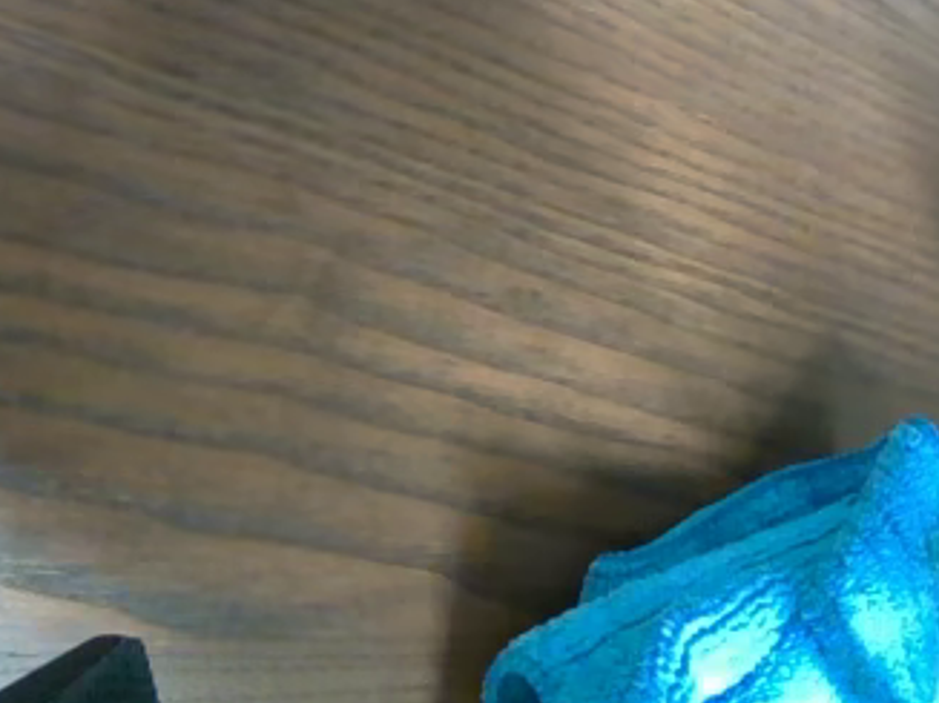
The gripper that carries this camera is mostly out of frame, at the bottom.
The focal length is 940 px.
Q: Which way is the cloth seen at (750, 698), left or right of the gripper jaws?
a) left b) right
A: b
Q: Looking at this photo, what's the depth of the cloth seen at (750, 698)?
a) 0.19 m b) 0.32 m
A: a
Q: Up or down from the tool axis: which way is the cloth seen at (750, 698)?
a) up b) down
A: b
